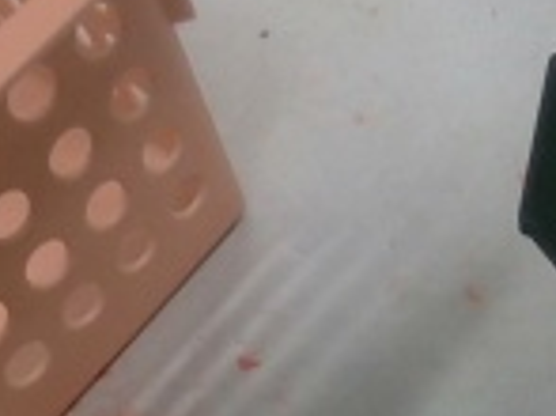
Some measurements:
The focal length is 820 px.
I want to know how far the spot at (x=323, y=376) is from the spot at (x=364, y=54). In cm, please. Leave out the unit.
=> 8.6
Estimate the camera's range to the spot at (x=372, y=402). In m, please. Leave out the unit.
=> 0.156
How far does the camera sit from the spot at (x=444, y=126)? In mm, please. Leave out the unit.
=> 189
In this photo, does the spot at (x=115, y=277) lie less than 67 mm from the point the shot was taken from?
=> Nope.
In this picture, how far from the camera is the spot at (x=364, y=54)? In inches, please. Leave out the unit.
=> 8.2
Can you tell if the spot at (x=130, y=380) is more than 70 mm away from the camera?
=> Yep.
